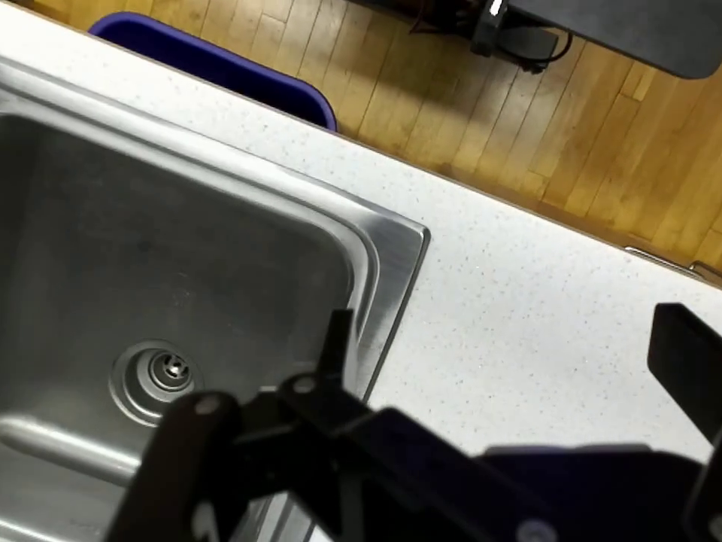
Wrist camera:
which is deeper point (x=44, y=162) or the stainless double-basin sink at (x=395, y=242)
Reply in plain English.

The more distant is point (x=44, y=162).

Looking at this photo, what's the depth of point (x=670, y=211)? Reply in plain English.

I'd say 49.6in.

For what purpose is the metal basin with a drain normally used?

Washing dishes and hands

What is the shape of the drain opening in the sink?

The drain opening is circular.

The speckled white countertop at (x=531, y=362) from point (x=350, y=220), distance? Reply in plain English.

The distance is about 8.4in.

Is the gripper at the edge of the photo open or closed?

Open

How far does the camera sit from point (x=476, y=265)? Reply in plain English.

About 19.1in from the camera.

